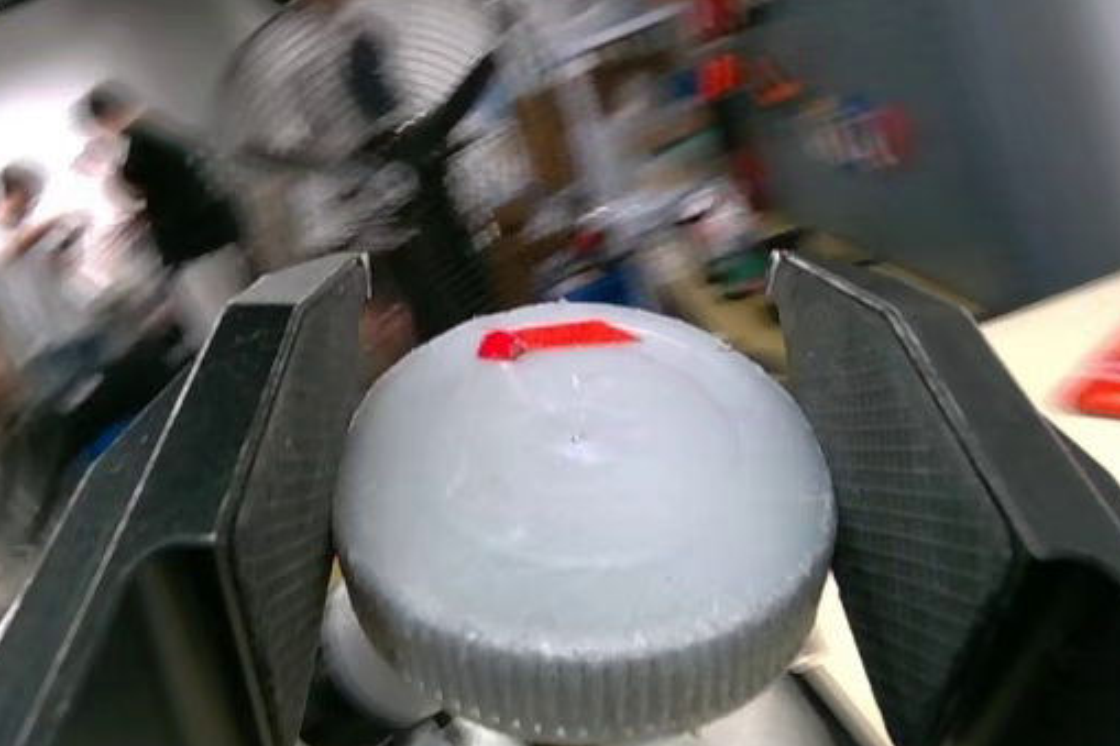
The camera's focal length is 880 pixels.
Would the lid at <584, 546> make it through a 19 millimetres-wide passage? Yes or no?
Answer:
No.
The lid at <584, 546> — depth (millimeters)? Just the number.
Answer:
73
